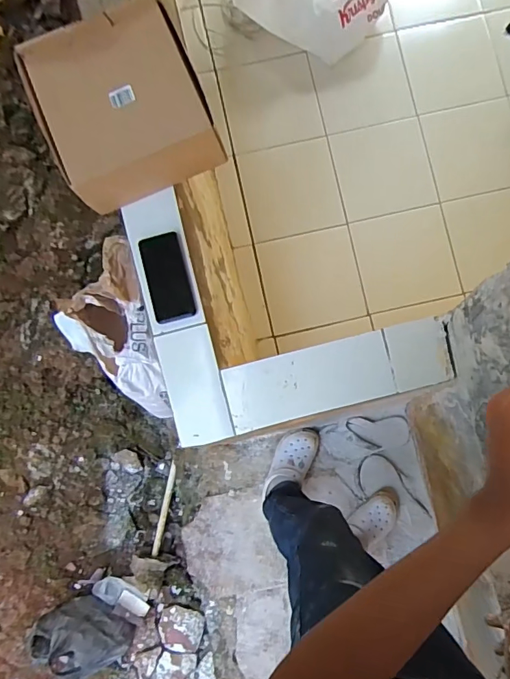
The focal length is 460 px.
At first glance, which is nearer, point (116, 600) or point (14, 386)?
point (116, 600)

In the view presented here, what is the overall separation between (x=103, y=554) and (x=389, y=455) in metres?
1.012

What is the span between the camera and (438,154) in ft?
4.875

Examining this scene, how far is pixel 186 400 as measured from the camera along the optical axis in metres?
0.838

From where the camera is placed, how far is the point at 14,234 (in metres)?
1.747

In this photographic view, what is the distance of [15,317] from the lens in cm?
169.5

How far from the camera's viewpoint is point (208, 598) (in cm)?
136.7

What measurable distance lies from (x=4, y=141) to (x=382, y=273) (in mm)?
1348

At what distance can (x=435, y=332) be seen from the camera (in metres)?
0.779

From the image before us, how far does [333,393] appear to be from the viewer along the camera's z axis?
80.9 cm

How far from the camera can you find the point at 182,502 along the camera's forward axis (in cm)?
151.1

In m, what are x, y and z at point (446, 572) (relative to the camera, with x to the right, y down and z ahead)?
(0.151, 0.186, 0.319)

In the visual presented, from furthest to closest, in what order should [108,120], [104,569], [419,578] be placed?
[104,569] > [108,120] > [419,578]

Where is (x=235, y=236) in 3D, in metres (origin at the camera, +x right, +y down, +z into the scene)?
(-0.042, -0.305, 1.500)

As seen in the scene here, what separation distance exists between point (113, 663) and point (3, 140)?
1782 mm

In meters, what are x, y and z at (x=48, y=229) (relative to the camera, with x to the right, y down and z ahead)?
(-0.660, -0.345, 1.731)

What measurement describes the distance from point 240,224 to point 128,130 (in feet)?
1.800

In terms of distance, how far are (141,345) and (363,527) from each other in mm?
775

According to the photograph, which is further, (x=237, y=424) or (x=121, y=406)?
(x=121, y=406)

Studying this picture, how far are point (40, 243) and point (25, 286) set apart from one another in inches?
5.83

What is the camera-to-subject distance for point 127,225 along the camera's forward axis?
3.049 ft

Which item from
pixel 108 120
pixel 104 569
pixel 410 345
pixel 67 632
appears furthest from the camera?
pixel 104 569

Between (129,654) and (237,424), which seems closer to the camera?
(237,424)
